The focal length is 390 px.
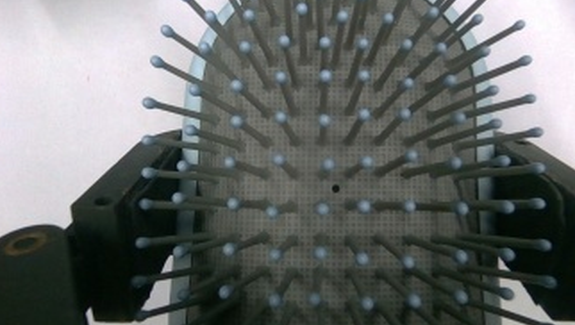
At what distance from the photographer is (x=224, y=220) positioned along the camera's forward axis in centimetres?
8.2

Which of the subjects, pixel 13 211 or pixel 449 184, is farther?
pixel 13 211

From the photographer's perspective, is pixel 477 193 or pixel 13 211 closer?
pixel 477 193

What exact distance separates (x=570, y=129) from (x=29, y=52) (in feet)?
0.691

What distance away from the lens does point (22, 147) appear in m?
0.146

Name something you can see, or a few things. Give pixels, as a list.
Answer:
- pale blue hairbrush (331, 188)

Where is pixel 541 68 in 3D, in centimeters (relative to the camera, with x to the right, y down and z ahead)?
(10.0, -3.7, 14.8)

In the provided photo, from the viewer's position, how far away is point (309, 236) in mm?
81

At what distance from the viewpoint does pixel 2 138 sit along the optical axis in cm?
14.6

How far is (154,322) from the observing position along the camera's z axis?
14.0 cm

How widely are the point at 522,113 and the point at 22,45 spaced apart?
194 mm

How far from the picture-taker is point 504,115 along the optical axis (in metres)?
0.147

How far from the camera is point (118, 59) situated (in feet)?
0.485

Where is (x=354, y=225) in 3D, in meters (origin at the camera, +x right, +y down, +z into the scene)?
(0.014, 0.013, 0.081)

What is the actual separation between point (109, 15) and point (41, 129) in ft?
0.165

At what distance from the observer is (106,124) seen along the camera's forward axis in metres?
0.147

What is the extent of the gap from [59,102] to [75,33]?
0.028 metres
